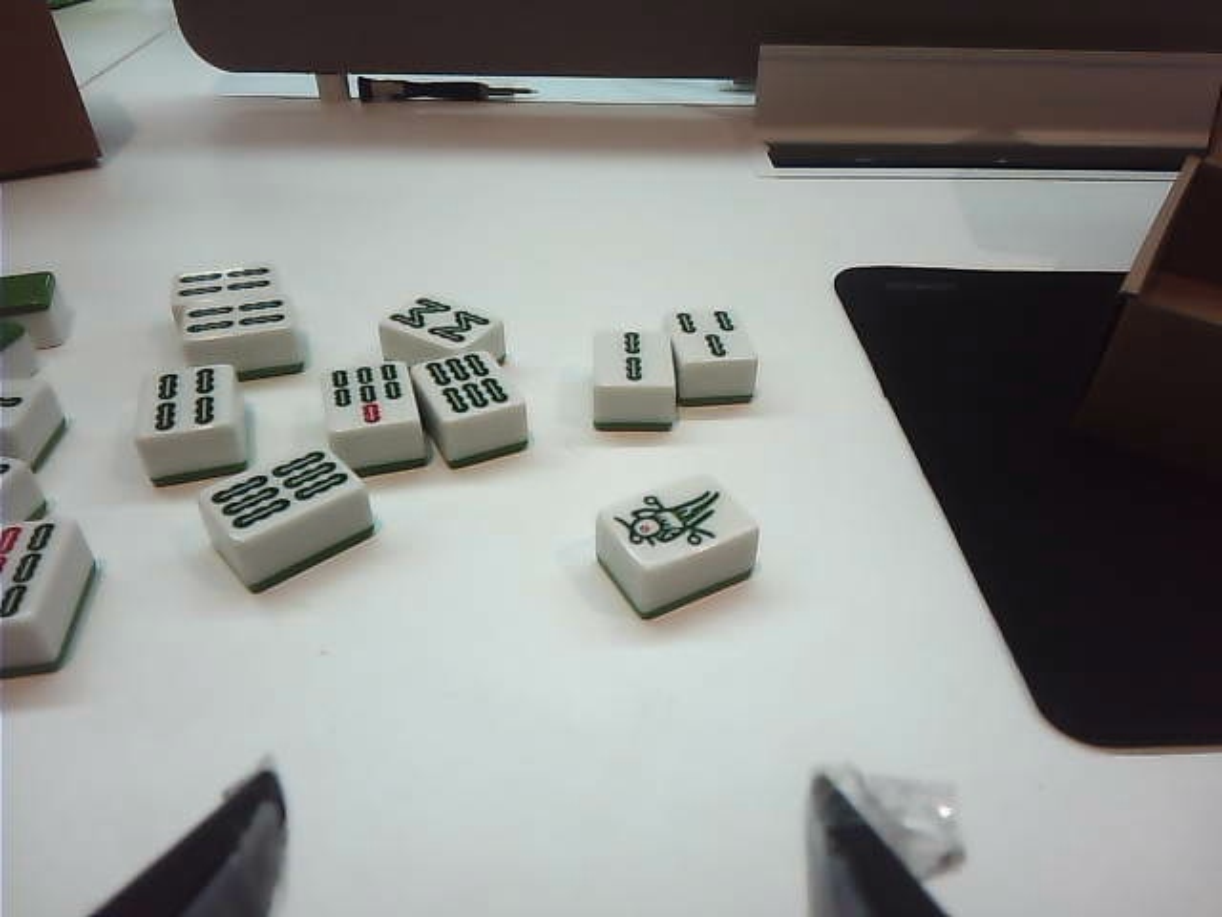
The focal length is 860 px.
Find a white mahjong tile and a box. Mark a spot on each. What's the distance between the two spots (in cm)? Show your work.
White mahjong tile: at (680, 539), depth: about 26.8 cm
Box: at (1156, 386), depth: about 32.4 cm
Gap in the image plane: about 18.7 cm
Depth gap = 32.4 - 26.8 = 5.6 cm
Distance = sqrt(gap in the image plane^2 + depth gap^2) = sqrt(18.7^2 + 5.6^2) = 19.5 cm
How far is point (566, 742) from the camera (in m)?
0.235
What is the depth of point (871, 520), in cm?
31.0
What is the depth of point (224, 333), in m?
0.358
